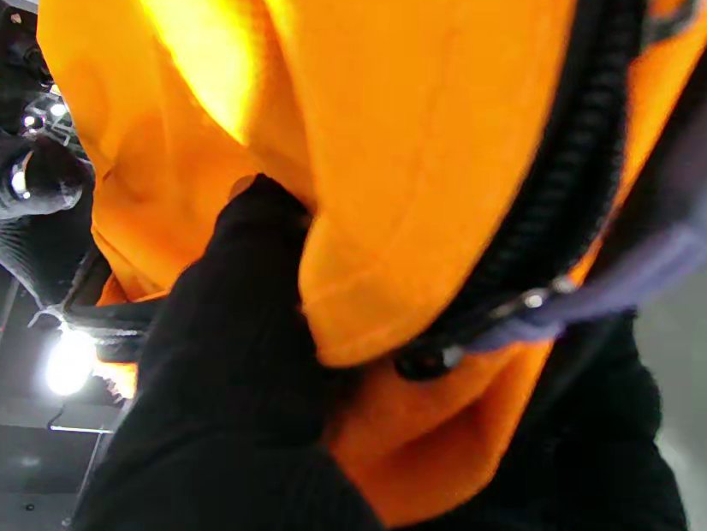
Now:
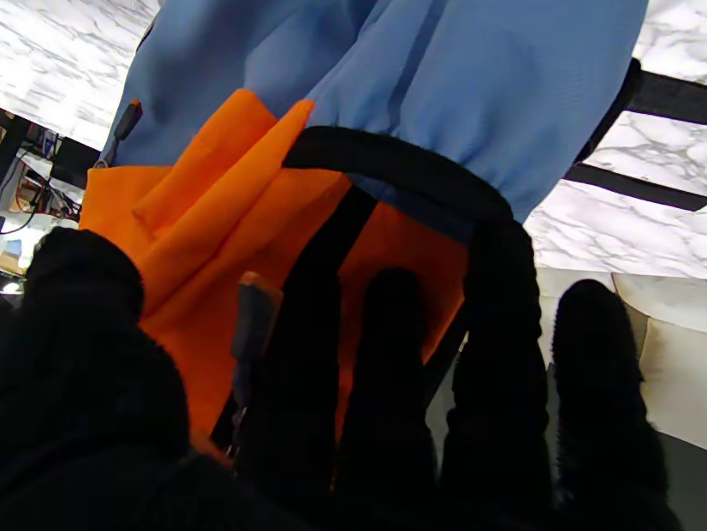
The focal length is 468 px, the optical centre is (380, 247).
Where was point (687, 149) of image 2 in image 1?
out of view
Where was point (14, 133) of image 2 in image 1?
out of view
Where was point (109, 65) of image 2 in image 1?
out of view
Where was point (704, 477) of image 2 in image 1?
out of view
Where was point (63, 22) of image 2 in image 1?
out of view
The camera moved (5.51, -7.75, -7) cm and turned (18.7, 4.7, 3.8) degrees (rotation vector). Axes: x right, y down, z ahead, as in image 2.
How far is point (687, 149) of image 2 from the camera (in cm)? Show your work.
In image 1: out of view, so can't triangulate
Depth by eye ~ 24.9 cm
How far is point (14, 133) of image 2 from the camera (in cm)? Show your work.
In image 1: out of view, so can't triangulate
Depth by eye ~ 105.5 cm
